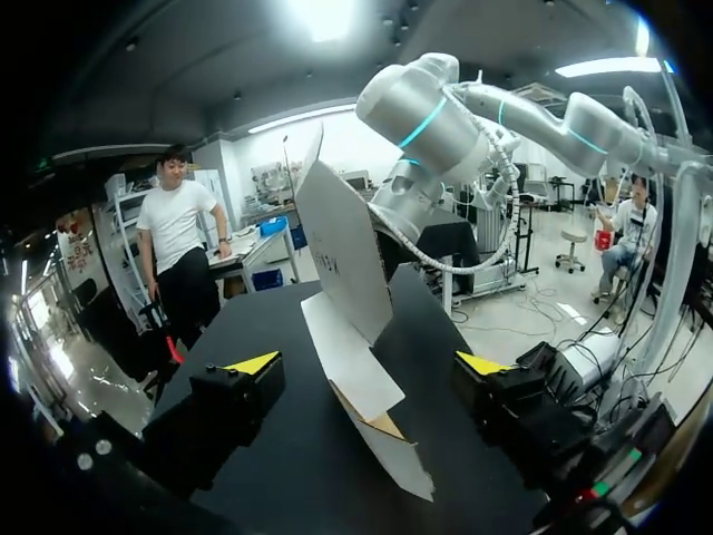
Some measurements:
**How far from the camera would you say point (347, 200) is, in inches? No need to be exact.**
5 inches.

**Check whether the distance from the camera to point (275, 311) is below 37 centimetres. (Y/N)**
N.

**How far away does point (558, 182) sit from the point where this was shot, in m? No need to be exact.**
3.59 metres.

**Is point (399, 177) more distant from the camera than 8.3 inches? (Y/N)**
Y.

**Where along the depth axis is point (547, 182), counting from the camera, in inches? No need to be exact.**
145 inches.

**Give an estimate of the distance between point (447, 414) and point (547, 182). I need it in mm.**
5547 millimetres.

